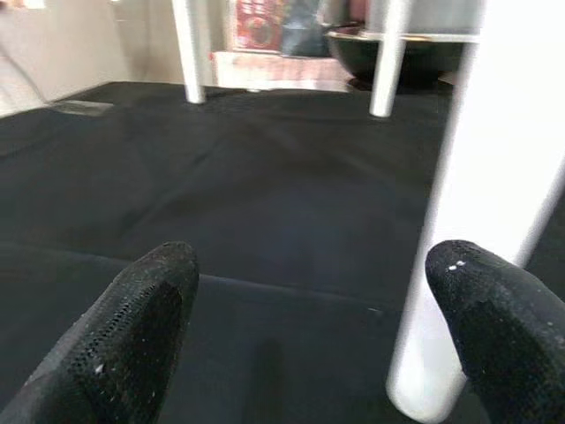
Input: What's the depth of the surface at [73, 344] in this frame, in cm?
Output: The depth is 6.2cm.
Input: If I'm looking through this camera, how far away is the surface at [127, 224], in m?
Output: Depth: 0.294m.
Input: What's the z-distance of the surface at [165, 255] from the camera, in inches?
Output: Its depth is about 3.4in.
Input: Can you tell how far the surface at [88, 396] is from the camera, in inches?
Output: The surface at [88, 396] sits about 2.3in away.
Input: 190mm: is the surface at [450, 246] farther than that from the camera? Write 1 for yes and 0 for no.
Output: 0
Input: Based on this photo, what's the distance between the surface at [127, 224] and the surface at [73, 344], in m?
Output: Roughly 0.250m in a straight line.
